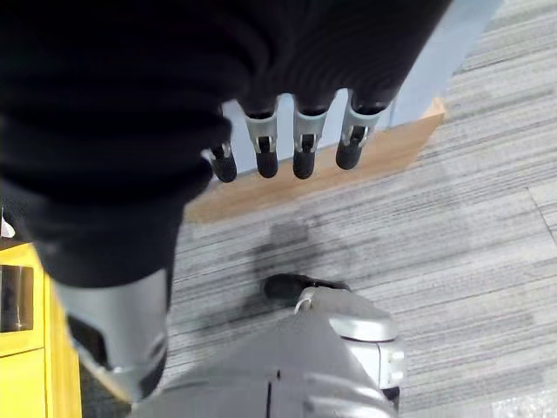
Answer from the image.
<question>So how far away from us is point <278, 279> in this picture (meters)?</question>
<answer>0.599 meters</answer>
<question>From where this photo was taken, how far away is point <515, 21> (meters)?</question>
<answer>0.638 meters</answer>
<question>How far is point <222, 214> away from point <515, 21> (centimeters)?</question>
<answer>83.4 centimeters</answer>
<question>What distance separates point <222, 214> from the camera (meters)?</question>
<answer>0.643 meters</answer>
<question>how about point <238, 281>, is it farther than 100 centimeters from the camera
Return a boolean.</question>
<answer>False</answer>
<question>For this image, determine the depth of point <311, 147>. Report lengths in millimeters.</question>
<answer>170 millimeters</answer>
